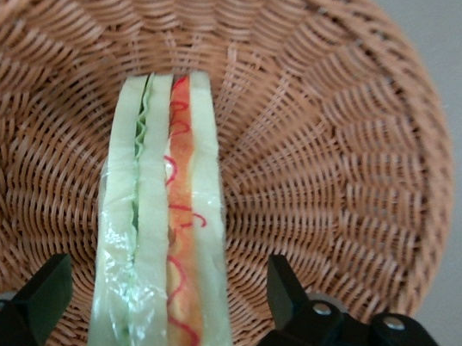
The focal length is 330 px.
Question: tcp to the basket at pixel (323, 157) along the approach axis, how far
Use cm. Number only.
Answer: 5.5

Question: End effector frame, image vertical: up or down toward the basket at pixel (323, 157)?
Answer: up

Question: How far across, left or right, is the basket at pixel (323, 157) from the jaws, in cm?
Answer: right 9.3

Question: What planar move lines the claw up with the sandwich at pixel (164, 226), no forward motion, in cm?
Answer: left 0.1 / up 2.9

